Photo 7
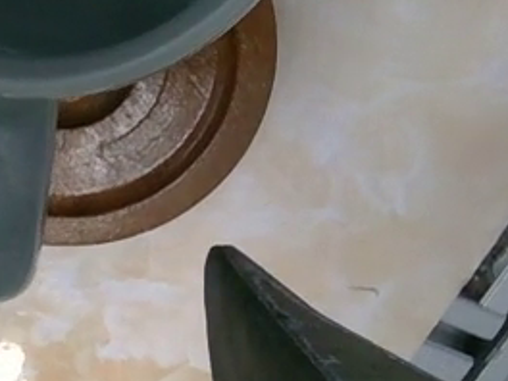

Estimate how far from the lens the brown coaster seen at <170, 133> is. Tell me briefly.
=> Close to 224 mm.
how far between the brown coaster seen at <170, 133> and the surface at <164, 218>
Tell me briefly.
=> approx 25 mm
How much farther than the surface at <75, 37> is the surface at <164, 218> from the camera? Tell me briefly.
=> Roughly 42 mm.
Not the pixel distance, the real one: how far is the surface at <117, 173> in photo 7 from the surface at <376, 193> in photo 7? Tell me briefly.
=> Approximately 74 mm.
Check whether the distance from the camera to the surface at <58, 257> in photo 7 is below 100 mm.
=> No.
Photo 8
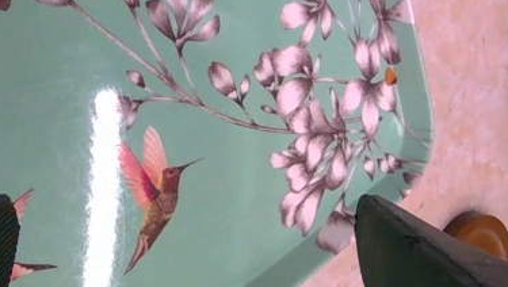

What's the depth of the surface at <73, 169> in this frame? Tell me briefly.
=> The depth is 263 mm.
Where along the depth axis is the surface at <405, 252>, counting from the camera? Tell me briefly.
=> Its depth is about 119 mm.
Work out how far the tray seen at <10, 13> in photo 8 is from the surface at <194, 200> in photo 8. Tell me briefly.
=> I'd say 133 mm.
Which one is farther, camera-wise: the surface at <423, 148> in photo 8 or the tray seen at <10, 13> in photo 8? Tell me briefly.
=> The surface at <423, 148> in photo 8 sits farther back.
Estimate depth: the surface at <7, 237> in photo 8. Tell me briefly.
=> About 136 mm.
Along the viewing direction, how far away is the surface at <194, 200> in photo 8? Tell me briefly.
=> Looks like 310 mm.
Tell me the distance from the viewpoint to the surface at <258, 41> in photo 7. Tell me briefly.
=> 214 mm.
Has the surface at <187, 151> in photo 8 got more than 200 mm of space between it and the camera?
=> Yes.
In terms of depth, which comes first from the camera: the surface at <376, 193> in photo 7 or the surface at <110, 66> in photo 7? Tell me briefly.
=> The surface at <110, 66> in photo 7 is closer.
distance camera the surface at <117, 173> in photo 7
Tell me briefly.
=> Depth: 227 mm.
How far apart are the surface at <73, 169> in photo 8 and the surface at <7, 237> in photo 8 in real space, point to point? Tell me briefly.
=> ~130 mm
